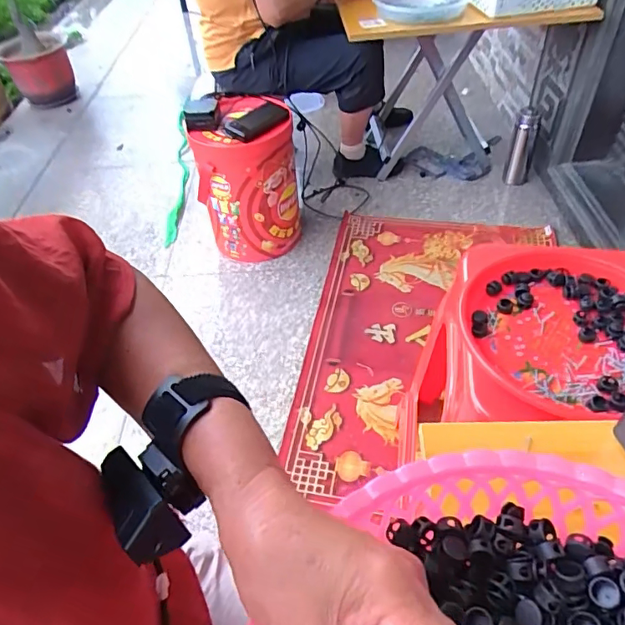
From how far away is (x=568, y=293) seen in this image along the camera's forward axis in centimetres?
59.2

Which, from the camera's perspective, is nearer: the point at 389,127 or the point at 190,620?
the point at 190,620

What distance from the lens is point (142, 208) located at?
1.613m

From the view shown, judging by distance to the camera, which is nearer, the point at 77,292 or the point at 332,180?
the point at 77,292

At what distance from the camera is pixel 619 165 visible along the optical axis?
144.4 centimetres

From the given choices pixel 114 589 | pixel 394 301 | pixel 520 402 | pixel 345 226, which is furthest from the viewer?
pixel 345 226

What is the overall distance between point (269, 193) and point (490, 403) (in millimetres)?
871

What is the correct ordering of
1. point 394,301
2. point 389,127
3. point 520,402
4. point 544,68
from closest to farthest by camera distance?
point 520,402, point 394,301, point 544,68, point 389,127

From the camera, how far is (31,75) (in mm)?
1929

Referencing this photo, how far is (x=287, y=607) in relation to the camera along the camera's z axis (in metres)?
0.203

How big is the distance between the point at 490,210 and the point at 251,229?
687 millimetres

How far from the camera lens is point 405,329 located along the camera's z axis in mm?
1184

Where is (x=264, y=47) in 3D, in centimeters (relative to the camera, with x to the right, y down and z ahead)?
(-12.0, -66.5, 127.3)

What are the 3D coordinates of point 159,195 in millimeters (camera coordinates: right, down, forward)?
(-489, -374, 1619)

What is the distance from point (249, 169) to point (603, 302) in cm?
82.1

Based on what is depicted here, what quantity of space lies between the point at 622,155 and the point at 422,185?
1.811ft

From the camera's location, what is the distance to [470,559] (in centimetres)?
31.9

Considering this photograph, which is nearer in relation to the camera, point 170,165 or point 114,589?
point 114,589

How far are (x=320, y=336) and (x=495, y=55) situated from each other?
138.6 cm

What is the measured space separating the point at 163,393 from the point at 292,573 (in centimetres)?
12.2

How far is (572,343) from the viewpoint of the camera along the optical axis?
548 millimetres

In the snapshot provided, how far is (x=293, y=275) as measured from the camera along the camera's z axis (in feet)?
4.410

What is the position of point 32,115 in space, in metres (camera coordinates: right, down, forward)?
(-1.107, -0.777, 2.005)
